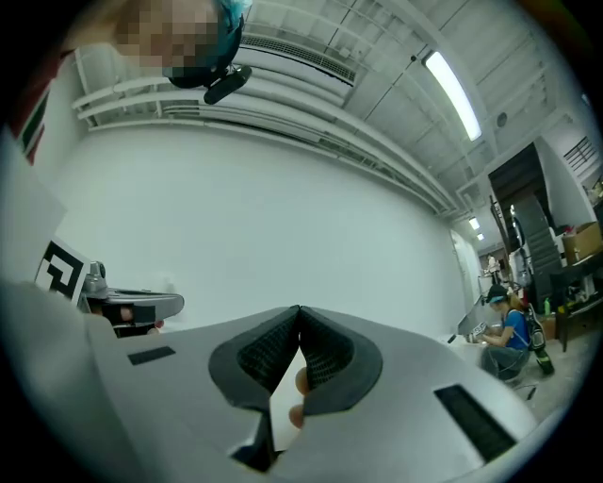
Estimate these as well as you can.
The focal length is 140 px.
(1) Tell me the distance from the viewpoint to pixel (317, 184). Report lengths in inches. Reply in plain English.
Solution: The z-distance from the camera to pixel (317, 184) is 46.7 in.
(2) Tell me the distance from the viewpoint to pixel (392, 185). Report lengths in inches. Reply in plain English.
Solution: The z-distance from the camera to pixel (392, 185) is 71.1 in.
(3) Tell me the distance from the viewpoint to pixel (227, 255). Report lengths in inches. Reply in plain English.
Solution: The z-distance from the camera to pixel (227, 255) is 27.8 in.
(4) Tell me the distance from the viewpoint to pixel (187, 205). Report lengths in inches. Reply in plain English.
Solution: The z-distance from the camera to pixel (187, 205) is 27.9 in.
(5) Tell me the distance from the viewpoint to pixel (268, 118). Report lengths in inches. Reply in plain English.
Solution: The z-distance from the camera to pixel (268, 118) is 41.1 in.
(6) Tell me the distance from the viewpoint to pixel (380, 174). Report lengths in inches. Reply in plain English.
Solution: The z-distance from the camera to pixel (380, 174) is 59.5 in.
